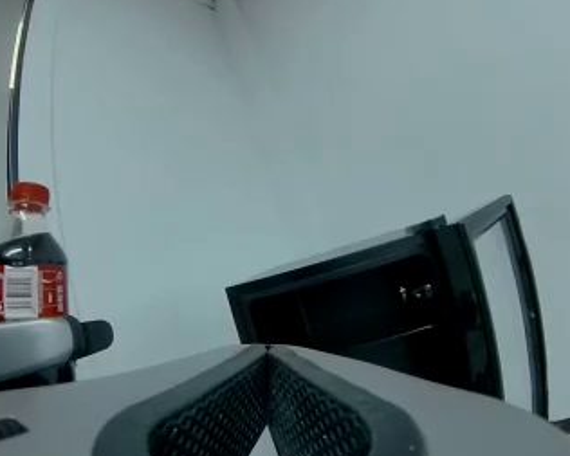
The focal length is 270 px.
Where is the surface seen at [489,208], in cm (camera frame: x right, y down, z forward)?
(38.6, -3.4, 45.0)

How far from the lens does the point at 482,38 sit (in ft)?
2.42

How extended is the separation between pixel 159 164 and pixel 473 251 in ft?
2.98

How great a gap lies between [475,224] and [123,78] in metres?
1.14

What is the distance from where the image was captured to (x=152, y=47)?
3.173 feet

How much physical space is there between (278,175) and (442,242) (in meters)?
1.00

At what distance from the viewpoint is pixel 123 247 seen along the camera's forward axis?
70.9cm

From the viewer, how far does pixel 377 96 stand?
101.1 centimetres

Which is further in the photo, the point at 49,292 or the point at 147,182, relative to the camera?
the point at 147,182

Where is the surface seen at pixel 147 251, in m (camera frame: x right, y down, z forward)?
(-0.414, 0.073, 0.760)

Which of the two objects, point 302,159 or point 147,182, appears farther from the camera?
point 302,159

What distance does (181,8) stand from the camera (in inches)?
46.34

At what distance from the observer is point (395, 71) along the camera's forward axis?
0.95m

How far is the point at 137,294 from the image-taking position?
0.70 metres

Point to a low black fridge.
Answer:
(383, 303)

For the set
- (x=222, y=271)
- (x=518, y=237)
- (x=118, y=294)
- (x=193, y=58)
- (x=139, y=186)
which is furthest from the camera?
(x=193, y=58)

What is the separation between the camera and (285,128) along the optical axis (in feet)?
4.10

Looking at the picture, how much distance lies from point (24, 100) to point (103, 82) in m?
0.29
